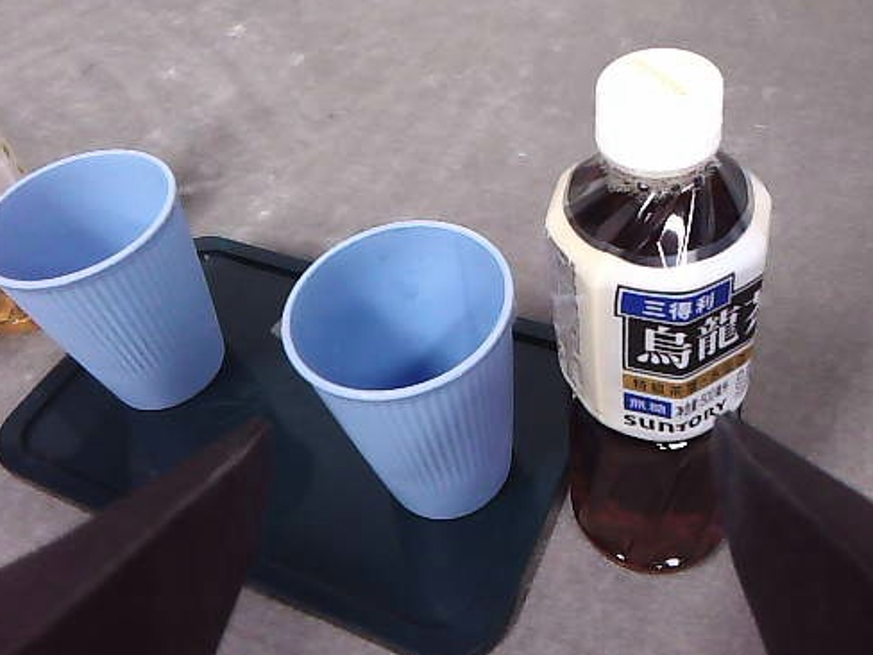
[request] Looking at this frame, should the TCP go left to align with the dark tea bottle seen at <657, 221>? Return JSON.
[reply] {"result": false}
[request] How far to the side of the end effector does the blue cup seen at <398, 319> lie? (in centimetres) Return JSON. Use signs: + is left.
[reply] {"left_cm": 3.9}
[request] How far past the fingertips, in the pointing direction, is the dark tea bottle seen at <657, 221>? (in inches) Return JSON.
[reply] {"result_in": 3.4}
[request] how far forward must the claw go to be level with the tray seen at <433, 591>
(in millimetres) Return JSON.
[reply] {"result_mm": 143}
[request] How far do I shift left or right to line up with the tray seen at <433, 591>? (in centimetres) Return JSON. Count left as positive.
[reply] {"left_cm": 2.3}
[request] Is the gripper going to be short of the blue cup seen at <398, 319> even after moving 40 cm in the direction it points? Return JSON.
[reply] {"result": false}
